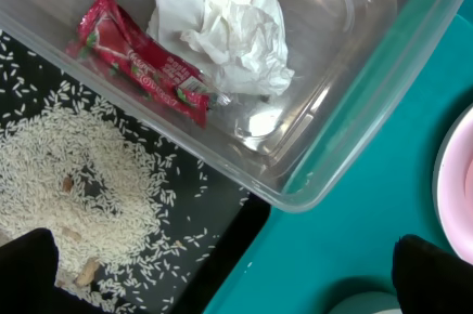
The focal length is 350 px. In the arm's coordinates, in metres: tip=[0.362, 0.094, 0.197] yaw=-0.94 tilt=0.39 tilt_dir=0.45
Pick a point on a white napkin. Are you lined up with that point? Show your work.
White napkin: pixel (217, 20)
Going straight down, the gripper lands at: (212, 170)
Gap right in the image ≈ 0.005 m
Gap up in the image ≈ 0.098 m
Image right, in the arm's axes = (cos(yaw), sin(yaw)) = (cos(-0.94), sin(-0.94)) = (0.590, -0.808)
Image up, in the arm's axes = (-sin(yaw), cos(yaw)) = (0.808, 0.590)
Move = gap right × image right + gap up × image up = 0.005 × (0.590, -0.808) + 0.098 × (0.808, 0.590) = (0.082, 0.054) m
Goal = tip + move = (0.362, 0.094) + (0.082, 0.054) = (0.444, 0.148) m
Distance to move = √(0.082² + 0.054²) = 0.098 m
Lined up (within 0.02 m)? 0.098 ≥ 0.02, so no
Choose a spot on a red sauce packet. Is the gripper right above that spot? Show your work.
Red sauce packet: pixel (111, 35)
Going straight down, the gripper lands at: (212, 170)
Gap right in the image ≈ -0.073 m
Gap up in the image ≈ 0.087 m
Image right, in the arm's axes = (cos(yaw), sin(yaw)) = (cos(-0.94), sin(-0.94)) = (0.590, -0.808)
Image up, in the arm's axes = (-sin(yaw), cos(yaw)) = (0.808, 0.590)
Move = gap right × image right + gap up × image up = -0.073 × (0.590, -0.808) + 0.087 × (0.808, 0.590) = (0.027, 0.110) m
Goal = tip + move = (0.362, 0.094) + (0.027, 0.110) = (0.389, 0.204) m
Distance to move = √(0.027² + 0.110²) = 0.113 m
Lined up (within 0.02 m)? 0.113 ≥ 0.02, so no
